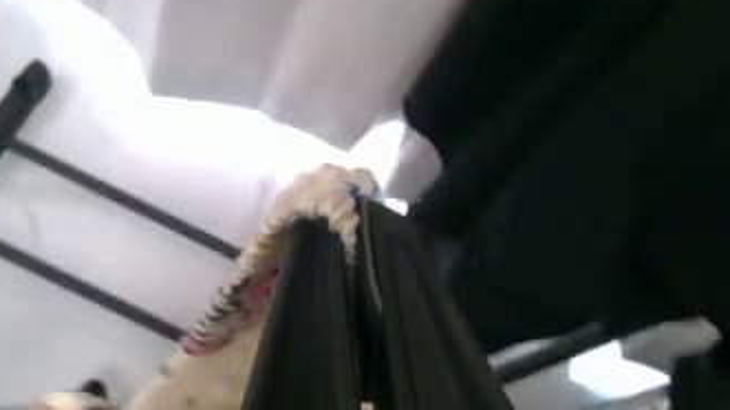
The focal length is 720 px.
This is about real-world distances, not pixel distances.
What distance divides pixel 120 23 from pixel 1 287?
40.2 centimetres

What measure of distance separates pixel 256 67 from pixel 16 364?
1.639 feet

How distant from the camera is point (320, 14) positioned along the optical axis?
87.0 cm

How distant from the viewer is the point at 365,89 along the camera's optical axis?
96.0 centimetres

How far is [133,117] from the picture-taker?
1.02 meters

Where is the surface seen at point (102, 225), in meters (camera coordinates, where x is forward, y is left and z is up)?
(0.952, 0.366, -0.029)

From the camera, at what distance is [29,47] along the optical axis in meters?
1.00

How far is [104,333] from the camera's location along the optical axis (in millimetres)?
895

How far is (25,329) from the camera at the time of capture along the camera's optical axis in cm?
86.2

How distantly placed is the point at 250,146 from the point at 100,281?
298 mm

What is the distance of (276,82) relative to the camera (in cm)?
98.8

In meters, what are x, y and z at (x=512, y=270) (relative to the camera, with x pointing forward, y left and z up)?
(0.510, -0.101, -0.047)

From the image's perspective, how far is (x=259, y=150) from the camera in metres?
1.06

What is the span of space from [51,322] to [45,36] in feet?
1.42

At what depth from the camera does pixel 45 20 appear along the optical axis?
1.02 metres

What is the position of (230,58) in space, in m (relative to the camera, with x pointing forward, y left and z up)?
(0.956, 0.185, 0.197)
